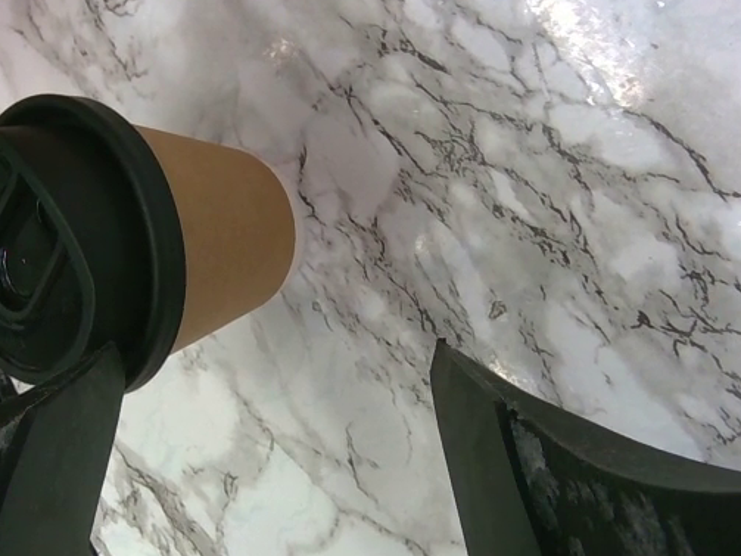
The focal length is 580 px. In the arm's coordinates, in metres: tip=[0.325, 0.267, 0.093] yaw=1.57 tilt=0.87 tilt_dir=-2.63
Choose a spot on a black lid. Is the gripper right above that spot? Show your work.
Black lid: pixel (64, 239)
Spot straight below the gripper: (388, 313)
Offset right in the picture ≈ -0.039 m
Offset up in the picture ≈ 0.033 m
Picture right, in the arm's axes = (cos(yaw), sin(yaw)) = (cos(1.57), sin(1.57)) = (0.001, 1.000)
Picture up, in the arm's axes = (-sin(yaw), cos(yaw)) = (-1.000, 0.001)
Move = offset right × picture right + offset up × picture up = -0.039 × (0.001, 1.000) + 0.033 × (-1.000, 0.001) = (-0.033, -0.039) m
Target = tip + move = (0.325, 0.267) + (-0.033, -0.039) = (0.292, 0.228) m
Length of the move = √((-0.033)² + (-0.039)²) = 0.051 m
Lined up (within 0.02 m)? 0.051 ≥ 0.02, so no
